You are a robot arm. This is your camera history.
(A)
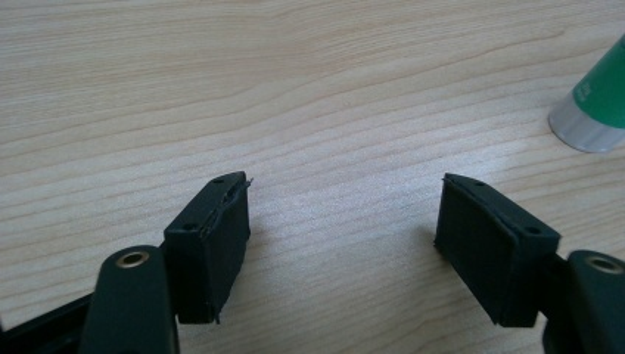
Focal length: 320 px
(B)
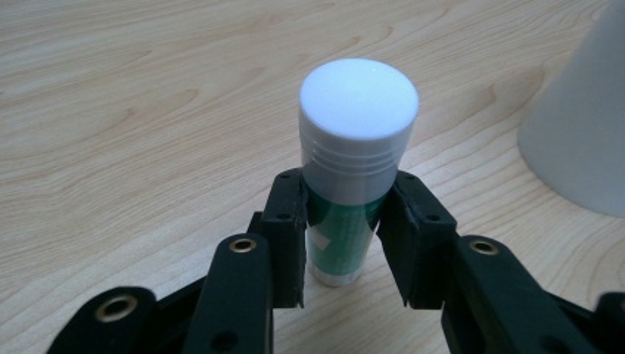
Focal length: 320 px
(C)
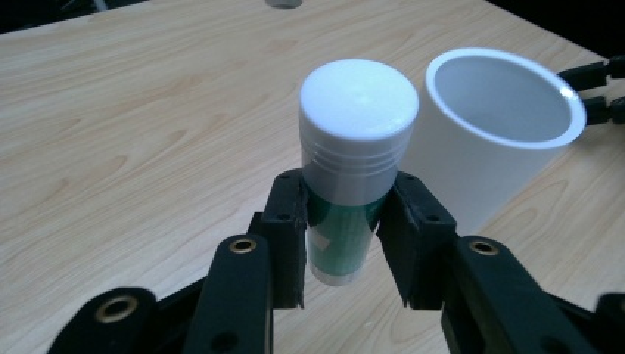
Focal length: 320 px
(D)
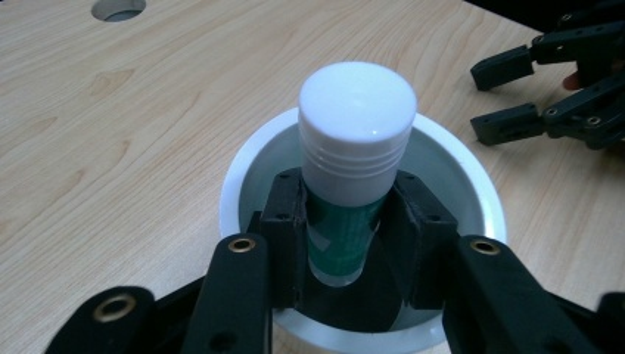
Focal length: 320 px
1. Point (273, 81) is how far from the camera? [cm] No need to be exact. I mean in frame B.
22
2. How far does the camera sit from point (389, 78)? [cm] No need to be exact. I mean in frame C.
7
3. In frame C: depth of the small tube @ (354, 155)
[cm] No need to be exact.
7
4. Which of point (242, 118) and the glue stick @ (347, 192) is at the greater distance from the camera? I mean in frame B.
point (242, 118)
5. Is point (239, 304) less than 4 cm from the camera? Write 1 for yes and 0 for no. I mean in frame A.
0
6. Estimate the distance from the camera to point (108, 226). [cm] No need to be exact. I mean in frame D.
19
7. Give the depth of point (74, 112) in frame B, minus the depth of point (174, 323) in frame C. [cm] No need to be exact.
14
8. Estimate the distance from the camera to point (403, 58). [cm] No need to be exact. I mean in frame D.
28
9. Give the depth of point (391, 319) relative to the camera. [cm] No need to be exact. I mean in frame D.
16
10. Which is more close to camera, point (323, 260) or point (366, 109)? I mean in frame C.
point (366, 109)
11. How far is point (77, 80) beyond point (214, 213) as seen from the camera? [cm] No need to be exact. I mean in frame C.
7
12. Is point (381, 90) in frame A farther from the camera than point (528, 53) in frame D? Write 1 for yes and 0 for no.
0
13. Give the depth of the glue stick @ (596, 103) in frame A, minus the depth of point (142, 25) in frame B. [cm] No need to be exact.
-15
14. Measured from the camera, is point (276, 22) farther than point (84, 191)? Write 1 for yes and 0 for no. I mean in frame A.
1
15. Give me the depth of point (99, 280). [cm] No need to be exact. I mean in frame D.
17
